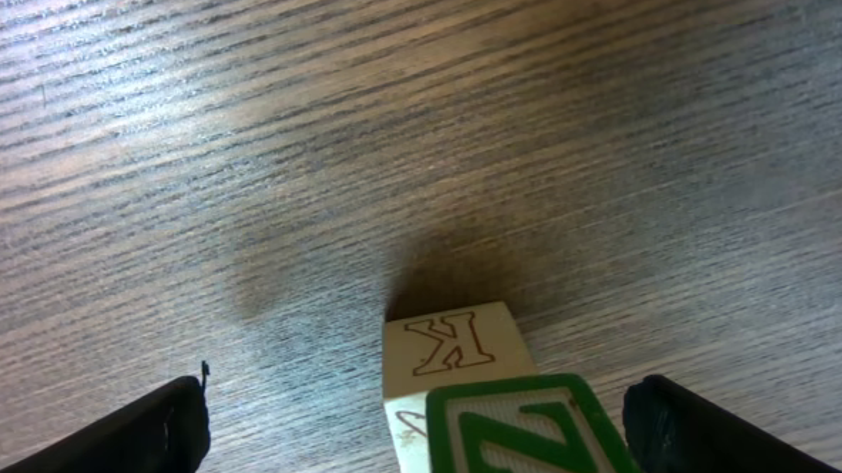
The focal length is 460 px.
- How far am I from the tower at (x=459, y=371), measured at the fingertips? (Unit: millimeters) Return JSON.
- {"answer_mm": 11}
